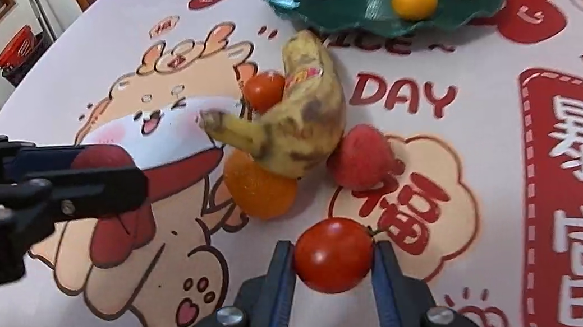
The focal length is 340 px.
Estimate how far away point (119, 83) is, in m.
0.282
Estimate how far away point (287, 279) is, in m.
0.095
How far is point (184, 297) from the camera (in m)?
0.164
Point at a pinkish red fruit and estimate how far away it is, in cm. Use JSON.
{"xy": [363, 157], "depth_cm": 16.3}
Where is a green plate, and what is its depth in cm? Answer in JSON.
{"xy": [377, 12], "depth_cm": 27.1}
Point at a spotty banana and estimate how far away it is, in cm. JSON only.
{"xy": [307, 118], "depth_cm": 14.5}
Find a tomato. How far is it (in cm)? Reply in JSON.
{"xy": [335, 253], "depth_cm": 10.2}
